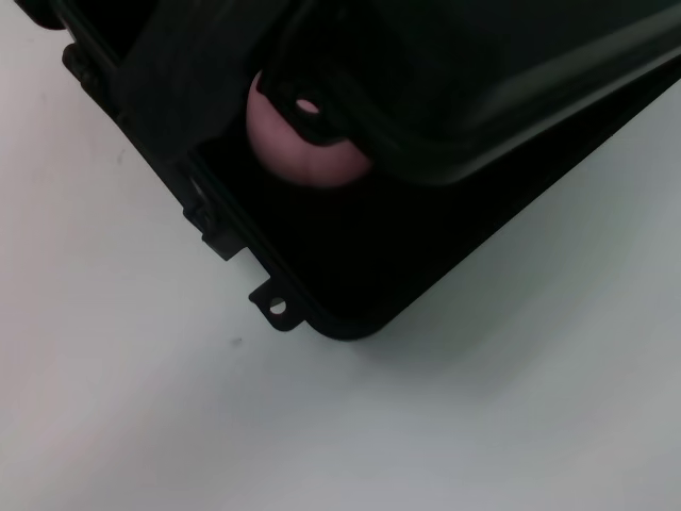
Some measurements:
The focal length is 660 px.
The range from the camera to pixel column 568, row 401 is 322mm.
The camera is separated from pixel column 51, row 47 by 376mm.
Looking through the camera, pixel column 316, row 390 is about 322mm away.
The distance between the camera and pixel column 650, row 346 comes out to 327mm.
In camera coordinates, pixel column 164, row 458 has a depth of 318mm.
